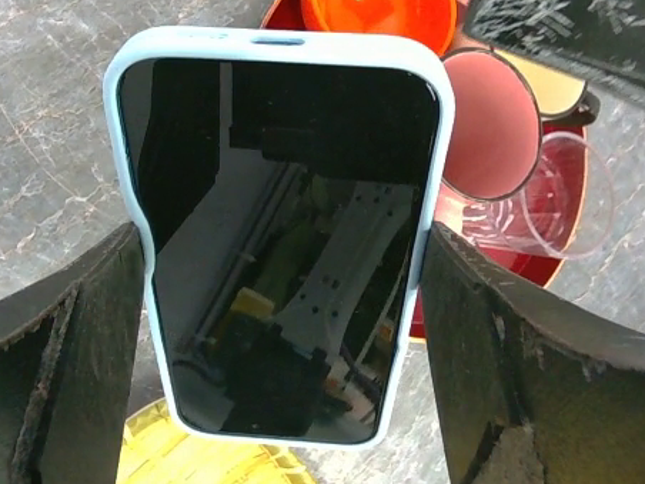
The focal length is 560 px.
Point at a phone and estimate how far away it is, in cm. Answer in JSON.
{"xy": [283, 250], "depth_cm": 14.0}
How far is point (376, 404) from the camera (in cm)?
17.5
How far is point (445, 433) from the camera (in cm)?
12.2
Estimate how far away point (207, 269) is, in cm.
14.4
